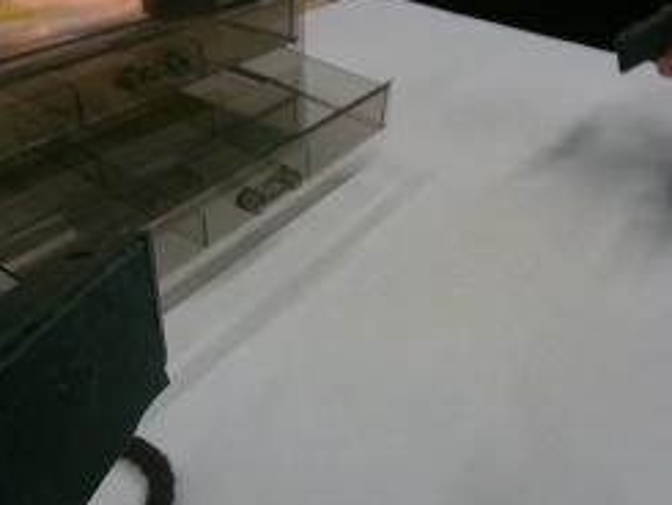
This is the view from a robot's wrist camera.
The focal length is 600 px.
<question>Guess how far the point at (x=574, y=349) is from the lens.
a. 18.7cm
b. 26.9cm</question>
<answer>b</answer>
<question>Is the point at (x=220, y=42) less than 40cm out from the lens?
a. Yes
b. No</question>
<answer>a</answer>
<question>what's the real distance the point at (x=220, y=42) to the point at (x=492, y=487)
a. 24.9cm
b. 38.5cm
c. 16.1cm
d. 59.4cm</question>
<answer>a</answer>
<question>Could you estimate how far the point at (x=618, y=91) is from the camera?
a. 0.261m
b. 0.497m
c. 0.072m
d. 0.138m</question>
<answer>b</answer>
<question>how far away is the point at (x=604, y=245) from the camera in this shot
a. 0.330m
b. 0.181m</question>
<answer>a</answer>
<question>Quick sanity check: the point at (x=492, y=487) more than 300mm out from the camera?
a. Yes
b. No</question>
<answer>b</answer>
